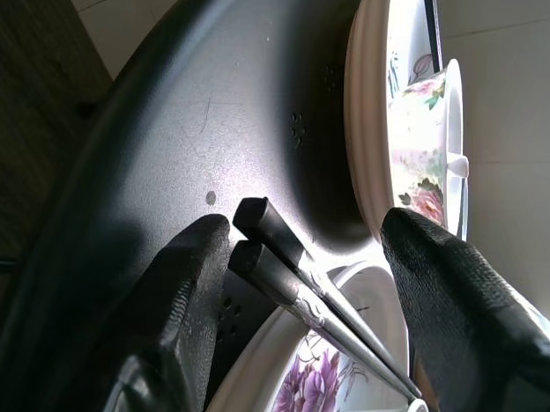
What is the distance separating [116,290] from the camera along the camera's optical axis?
96 mm

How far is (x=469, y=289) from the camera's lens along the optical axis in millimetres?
65

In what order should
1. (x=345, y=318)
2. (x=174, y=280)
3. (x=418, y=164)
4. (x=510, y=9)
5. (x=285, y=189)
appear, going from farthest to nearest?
1. (x=510, y=9)
2. (x=418, y=164)
3. (x=285, y=189)
4. (x=345, y=318)
5. (x=174, y=280)

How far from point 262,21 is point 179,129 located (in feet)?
0.230

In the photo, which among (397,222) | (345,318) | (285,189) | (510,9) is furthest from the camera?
(510,9)

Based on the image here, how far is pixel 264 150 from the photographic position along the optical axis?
0.155 meters

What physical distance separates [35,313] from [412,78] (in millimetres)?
352

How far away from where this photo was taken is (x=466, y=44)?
1.510 ft

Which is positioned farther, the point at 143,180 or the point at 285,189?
the point at 285,189

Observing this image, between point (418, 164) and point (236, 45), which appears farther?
point (418, 164)

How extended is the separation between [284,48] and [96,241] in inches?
4.81

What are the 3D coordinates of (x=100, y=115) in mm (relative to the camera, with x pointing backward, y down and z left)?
(-97, -25, 48)

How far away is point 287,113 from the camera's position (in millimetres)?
170

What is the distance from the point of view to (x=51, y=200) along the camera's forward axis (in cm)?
8.9

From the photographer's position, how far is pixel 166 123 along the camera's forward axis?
107 millimetres

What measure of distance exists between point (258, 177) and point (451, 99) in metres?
0.234

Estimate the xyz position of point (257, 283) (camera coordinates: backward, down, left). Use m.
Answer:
(-0.092, 0.020, 0.004)

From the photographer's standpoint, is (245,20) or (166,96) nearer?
(166,96)

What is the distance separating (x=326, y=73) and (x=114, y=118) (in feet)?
0.464

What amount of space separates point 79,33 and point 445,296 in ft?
3.062

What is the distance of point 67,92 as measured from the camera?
0.765 metres

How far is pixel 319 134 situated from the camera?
0.199 m

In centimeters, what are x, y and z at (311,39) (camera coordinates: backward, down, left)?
(-18.7, -8.9, -1.9)
